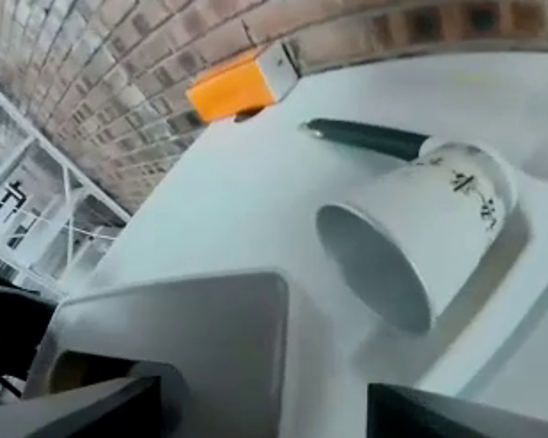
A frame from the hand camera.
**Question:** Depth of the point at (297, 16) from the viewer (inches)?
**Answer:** 14 in

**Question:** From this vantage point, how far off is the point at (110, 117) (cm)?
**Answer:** 79 cm

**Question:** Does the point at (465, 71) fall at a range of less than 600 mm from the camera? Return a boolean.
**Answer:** True

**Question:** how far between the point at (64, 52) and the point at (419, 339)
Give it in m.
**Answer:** 1.01 m

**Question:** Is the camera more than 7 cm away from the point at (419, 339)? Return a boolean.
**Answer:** True

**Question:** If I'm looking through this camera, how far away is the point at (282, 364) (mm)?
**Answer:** 141 mm

